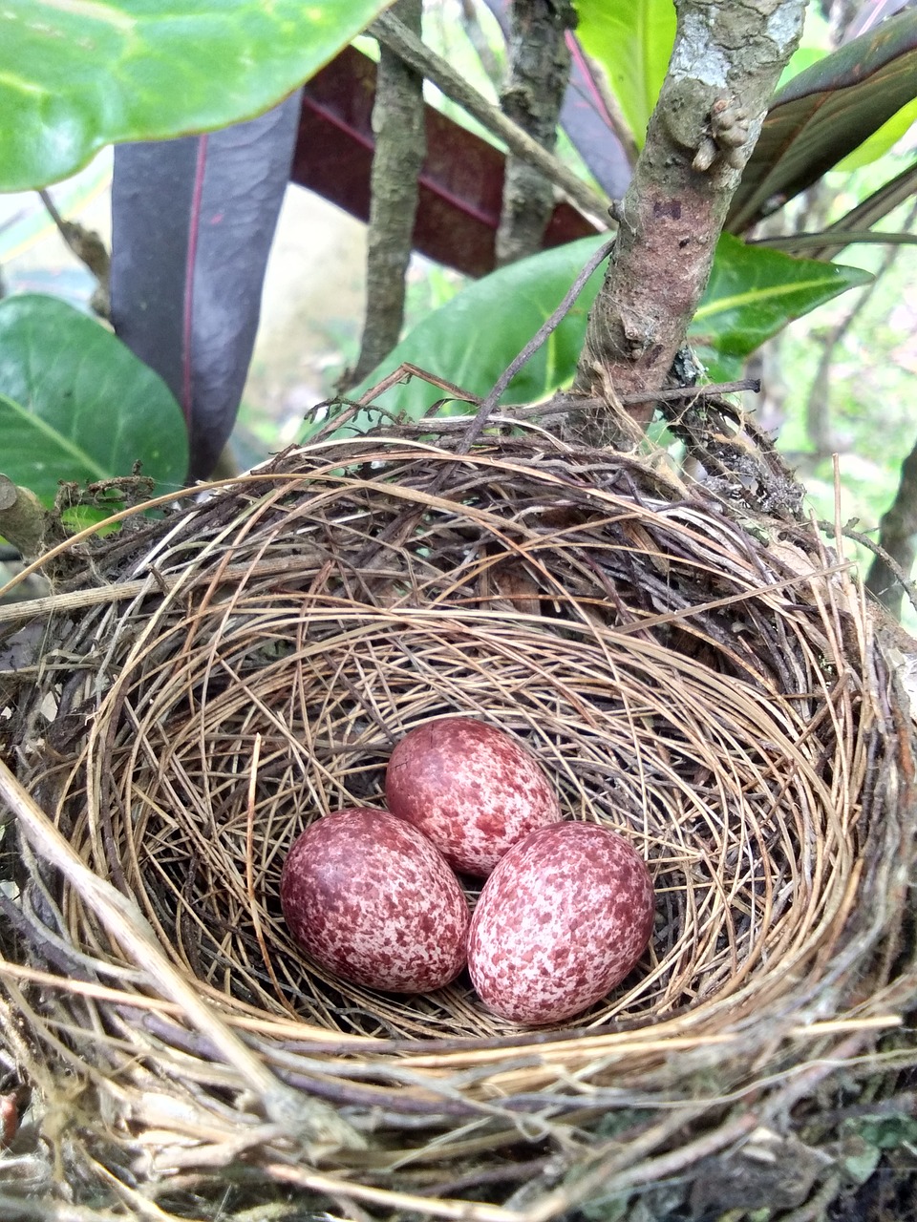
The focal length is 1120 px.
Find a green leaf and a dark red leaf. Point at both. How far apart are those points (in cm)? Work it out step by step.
Green leaf: at (537, 293), depth ~ 15.9 cm
Dark red leaf: at (443, 169), depth ~ 18.9 cm
Gap across the image ~ 3.3 cm
Depth gap = 18.9 - 15.9 = 3.0 cm
Distance = sqrt(gap across the image**2 + depth gap**2) = sqrt(3.3**2 + 3.0**2) = 4.5 cm
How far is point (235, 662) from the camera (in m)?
0.150
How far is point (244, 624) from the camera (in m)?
0.149
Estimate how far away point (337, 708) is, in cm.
15.8
